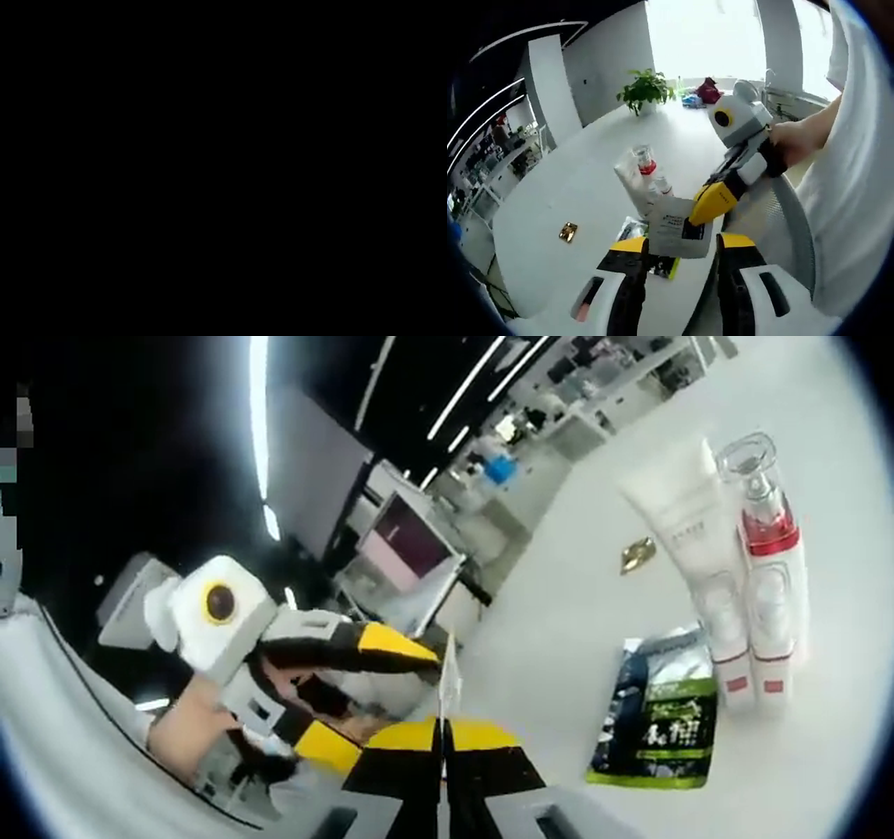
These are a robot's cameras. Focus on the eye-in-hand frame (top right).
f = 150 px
Seen from the camera, the white worktop at (x=586, y=182) lies at a depth of 49.8 cm.
Seen from the camera, the thin white packet at (x=680, y=228) lies at a depth of 13.2 cm.
Seen from the camera, the potted plant at (x=645, y=90) lies at a depth of 86.7 cm.
Seen from the camera, the surface at (x=680, y=231) lies at a depth of 13.1 cm.
Seen from the camera, the surface at (x=615, y=95) lies at a depth of 258.1 cm.
Seen from the camera, the surface at (x=672, y=193) lies at a depth of 32.8 cm.
In this photo, of the surface at (x=763, y=72) and the surface at (x=779, y=138), the more distant one is the surface at (x=763, y=72).
